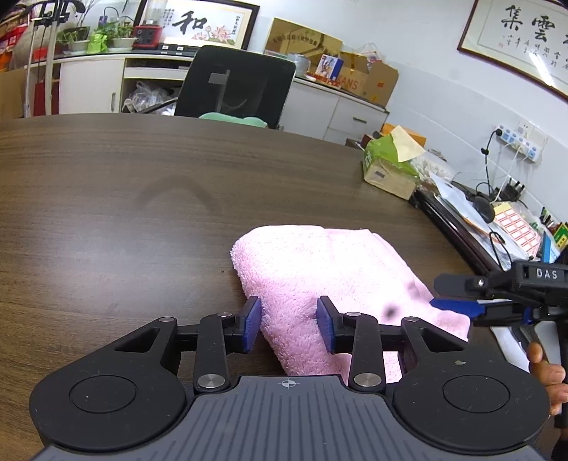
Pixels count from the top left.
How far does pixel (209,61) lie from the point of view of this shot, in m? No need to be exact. 0.85
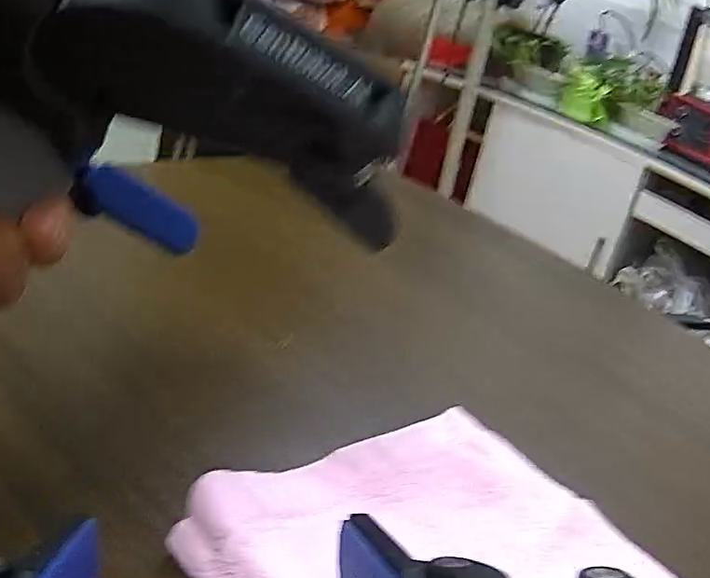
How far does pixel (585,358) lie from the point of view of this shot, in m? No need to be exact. 0.45
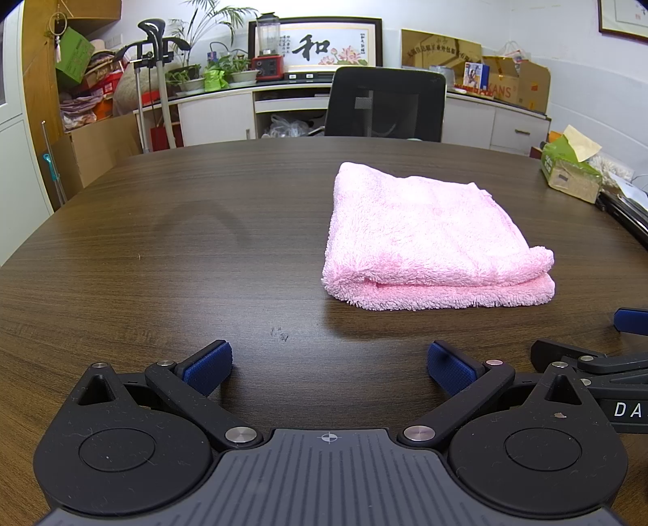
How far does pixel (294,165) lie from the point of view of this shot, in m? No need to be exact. 0.39
